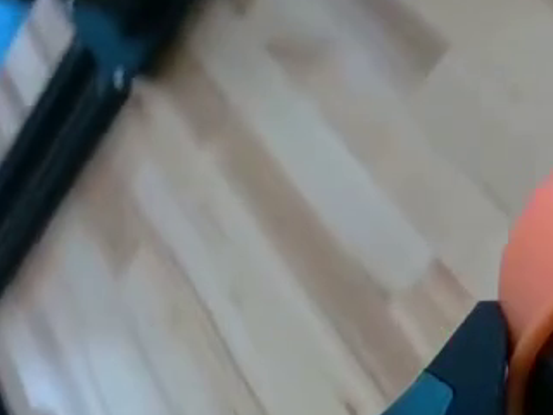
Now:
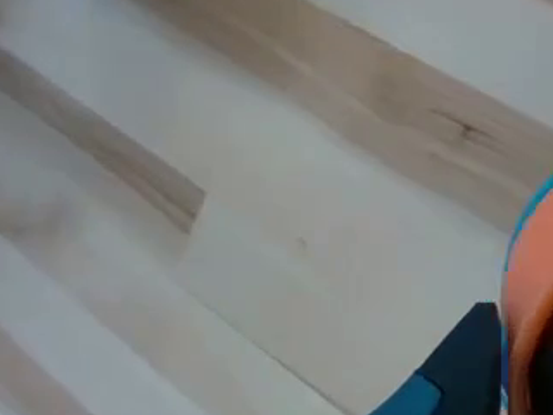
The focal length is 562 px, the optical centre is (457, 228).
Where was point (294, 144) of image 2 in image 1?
[533, 22]
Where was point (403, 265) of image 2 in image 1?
out of view
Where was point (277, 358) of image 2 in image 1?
[473, 172]
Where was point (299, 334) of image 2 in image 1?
[497, 157]
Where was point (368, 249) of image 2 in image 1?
out of view
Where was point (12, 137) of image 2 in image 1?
out of view
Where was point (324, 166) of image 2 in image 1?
[552, 41]
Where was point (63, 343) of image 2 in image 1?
[299, 140]
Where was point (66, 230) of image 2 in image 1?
[327, 59]
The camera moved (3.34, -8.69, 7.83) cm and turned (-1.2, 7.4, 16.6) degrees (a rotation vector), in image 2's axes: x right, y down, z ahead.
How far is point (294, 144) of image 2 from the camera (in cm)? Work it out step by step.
Same point in image 1: (533, 22)
Lens distortion: small
Without the rotation = (533, 22) rotated by (1.2, -7.4, -16.6) degrees = (397, 6)
Shift in y = 6 − 144 = -138 px
Pixels from centre = 6 − 228 = -222 px
Depth = (focal length × move down − pixels from centre × move ahead) ÷ shift = (562 × (-8.69) − (-222) × 7.83) ÷ (-138) = (-4883.78 − (-1738.26)) ÷ (-138) = -3145.52 ÷ (-138) = 22.8 cm
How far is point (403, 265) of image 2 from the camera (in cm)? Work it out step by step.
Same point in image 1: out of view, so can't triangulate
Estimated depth ≈ 20.6 cm
